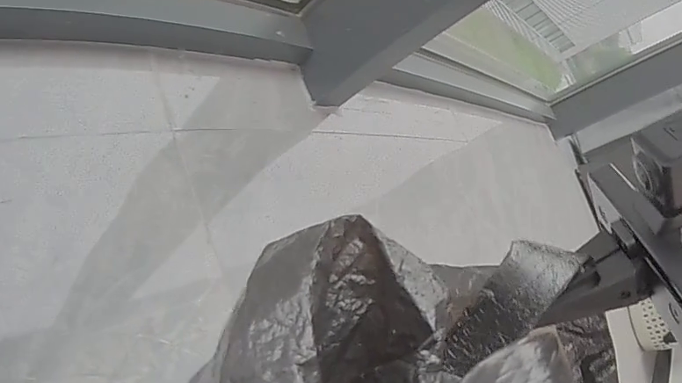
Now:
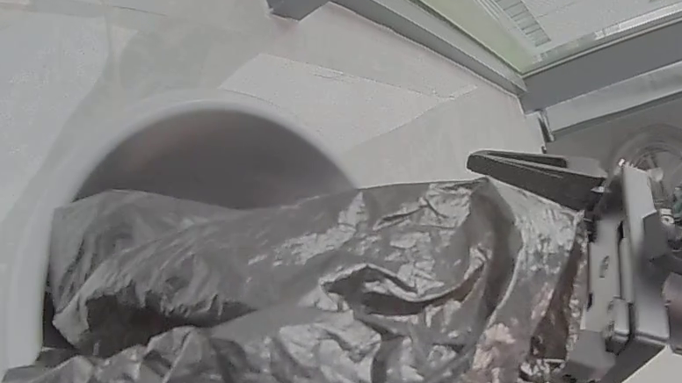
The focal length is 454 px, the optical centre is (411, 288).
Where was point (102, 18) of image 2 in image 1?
[172, 144]
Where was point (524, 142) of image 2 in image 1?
[556, 168]
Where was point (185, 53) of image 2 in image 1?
[246, 162]
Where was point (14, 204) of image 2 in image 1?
[127, 324]
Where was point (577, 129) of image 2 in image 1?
[609, 147]
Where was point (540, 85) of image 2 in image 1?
[569, 111]
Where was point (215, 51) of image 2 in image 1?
[272, 154]
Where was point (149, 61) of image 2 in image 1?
[219, 177]
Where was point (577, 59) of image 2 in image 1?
[602, 79]
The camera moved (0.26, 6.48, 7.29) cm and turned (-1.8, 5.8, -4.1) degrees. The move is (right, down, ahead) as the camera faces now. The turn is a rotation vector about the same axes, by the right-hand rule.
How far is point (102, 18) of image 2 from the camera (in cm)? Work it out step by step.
In image 1: (172, 144)
Lens distortion: too large to triangulate
Depth by eye ≈ 33.0 cm
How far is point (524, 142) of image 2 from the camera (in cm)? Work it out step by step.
In image 1: (556, 168)
Lens distortion: small
Corrected for the turn = (556, 168) rotated by (1.8, -5.8, 4.1) degrees = (516, 165)
Shift in y = 165 − 142 = 23 px
Pixels from centre = 165 − 288 = -123 px
Depth = (focal length × move down − pixels from centre × move ahead) / shift = (454 × 6.48 − (-123) × 7.29) / 23 = (2941.92 − (-896.67)) / 23 = 3838.59 / 23 = 166.9 cm
